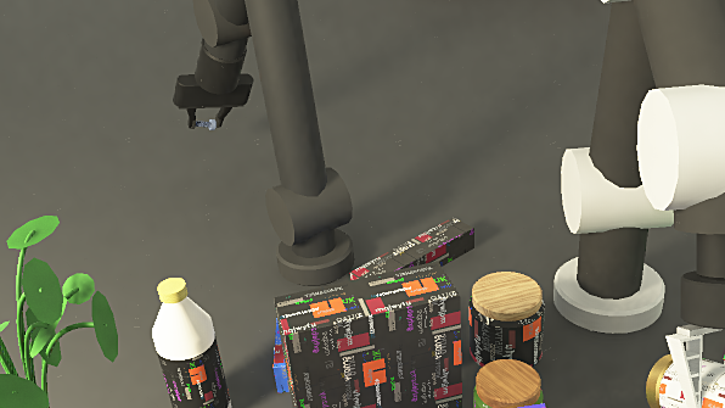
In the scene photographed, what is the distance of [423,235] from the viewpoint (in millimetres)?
1179

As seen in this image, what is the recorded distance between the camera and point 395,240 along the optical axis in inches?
48.87

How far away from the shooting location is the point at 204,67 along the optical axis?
1296mm

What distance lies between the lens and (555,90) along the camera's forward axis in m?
1.664

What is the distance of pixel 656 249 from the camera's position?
1169 mm

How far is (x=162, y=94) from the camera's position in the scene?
6.031 ft

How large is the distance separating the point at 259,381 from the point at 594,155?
479 millimetres

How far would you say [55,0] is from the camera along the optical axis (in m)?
2.621

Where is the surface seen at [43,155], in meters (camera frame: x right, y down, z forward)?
(-0.643, -0.098, 1.614)

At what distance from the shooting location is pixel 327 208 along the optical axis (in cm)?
111.9

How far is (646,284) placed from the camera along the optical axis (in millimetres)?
1044

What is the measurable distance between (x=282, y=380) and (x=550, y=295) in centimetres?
38.1

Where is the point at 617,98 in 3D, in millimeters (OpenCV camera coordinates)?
(265, -110, 867)

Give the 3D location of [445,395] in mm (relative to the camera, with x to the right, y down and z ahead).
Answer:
(84, 193, 821)
